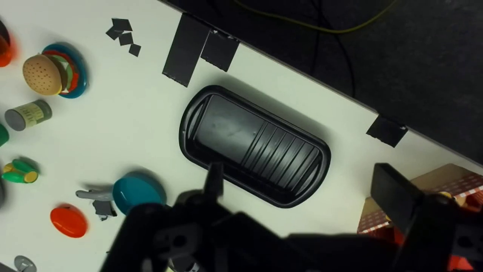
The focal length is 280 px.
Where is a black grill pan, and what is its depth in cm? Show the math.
Position in the image: (249, 139)
Edge pixels: (184, 112), (320, 184)
Size in pixels = sqrt((320 - 184)**2 + (184 - 112)**2) = 154 px
Actual size ~ 25.7 cm
Depth = focal length * actual size / size in pixels = 280 * 25.7 / 154 = 46.7 cm
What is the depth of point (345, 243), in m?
0.093
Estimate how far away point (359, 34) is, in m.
1.083
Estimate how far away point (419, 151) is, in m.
0.432
